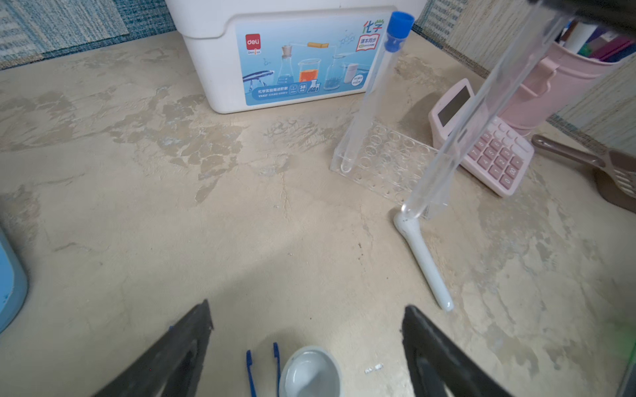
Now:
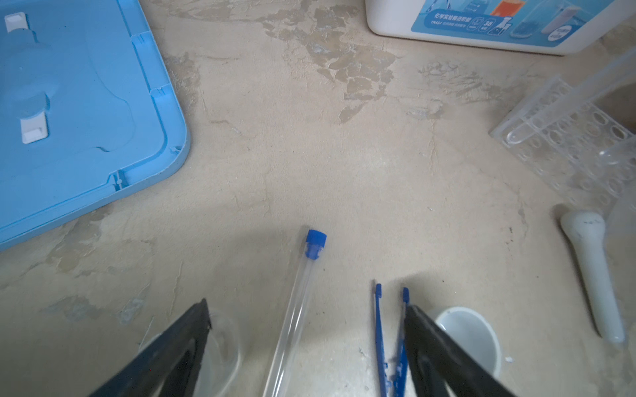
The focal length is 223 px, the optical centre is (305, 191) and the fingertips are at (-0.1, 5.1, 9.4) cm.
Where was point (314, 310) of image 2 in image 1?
out of view
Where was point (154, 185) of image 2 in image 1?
out of view
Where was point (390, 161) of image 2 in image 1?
[248, 223]
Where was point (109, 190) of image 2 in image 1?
out of view
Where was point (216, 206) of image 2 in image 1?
[64, 342]
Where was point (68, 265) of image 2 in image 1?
out of view
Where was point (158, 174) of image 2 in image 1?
out of view
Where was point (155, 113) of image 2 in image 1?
out of view
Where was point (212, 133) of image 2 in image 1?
[57, 261]
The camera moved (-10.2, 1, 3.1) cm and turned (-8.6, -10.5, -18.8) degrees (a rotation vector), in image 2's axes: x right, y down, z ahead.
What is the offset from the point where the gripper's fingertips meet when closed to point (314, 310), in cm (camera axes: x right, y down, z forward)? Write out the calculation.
Match in image 1: out of view, so can't triangulate
Depth by eye ≈ 17.3 cm
Right of the camera ≈ 0.7 cm
Down from the camera ≈ 8.7 cm
Offset = (right, down, depth) - fingertips = (0.7, 8.7, 17.3) - (-0.1, 5.1, 9.4) = (0.8, 3.6, 7.9) cm
If I closed now, would that point be between the fingertips? no
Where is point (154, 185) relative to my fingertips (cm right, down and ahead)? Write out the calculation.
Match in image 1: out of view, so can't triangulate
Depth by eye ≈ 19.7 cm
Right of the camera = (x - centre x) × depth / focal length = (154 - 305) × 19.7 / 223 = -13.3 cm
Down from the camera = (y - centre y) × depth / focal length = (185 - 191) × 19.7 / 223 = -0.5 cm
Offset = (right, down, depth) - fingertips = (-13.3, -0.5, 19.7) - (-0.1, 5.1, 9.4) = (-13.2, -5.6, 10.3) cm
If I closed now, would that point be between the fingertips? no
